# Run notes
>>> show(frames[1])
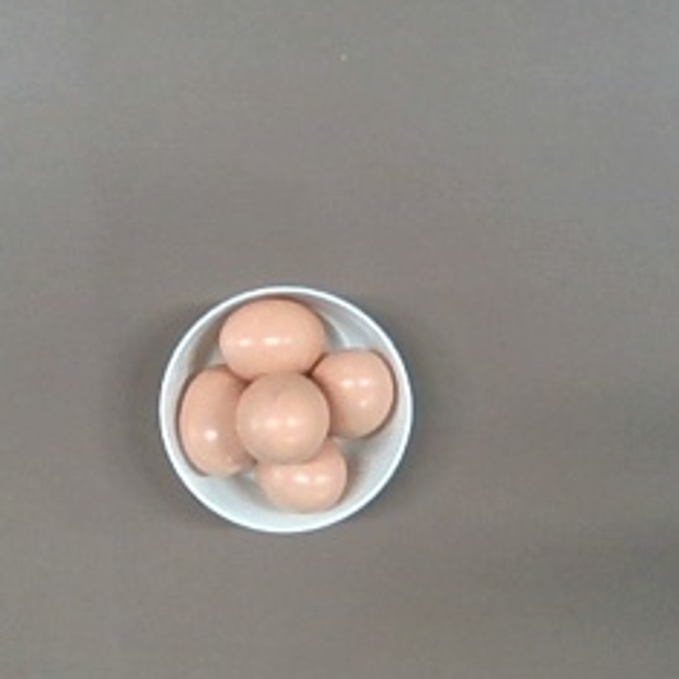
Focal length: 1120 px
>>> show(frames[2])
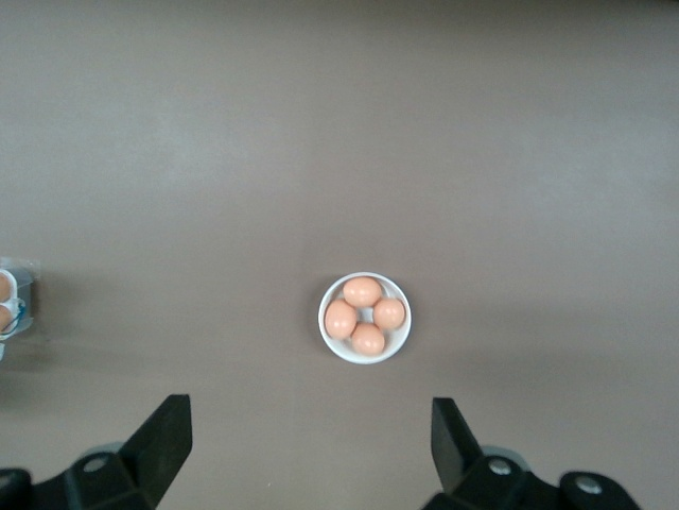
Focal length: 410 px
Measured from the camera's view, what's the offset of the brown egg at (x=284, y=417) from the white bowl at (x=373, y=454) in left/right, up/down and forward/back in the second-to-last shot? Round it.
left 4 centimetres; up 2 centimetres; back 4 centimetres
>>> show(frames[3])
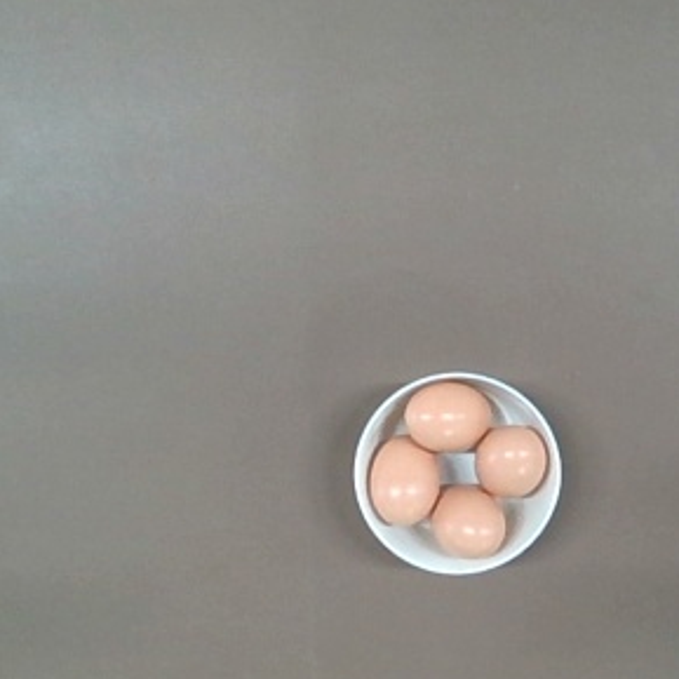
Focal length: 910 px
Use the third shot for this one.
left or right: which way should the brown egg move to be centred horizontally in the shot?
left
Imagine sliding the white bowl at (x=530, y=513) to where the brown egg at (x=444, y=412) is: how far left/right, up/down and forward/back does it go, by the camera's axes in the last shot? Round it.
left 5 centimetres; up 6 centimetres; back 2 centimetres
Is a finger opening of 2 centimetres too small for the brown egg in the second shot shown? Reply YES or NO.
YES
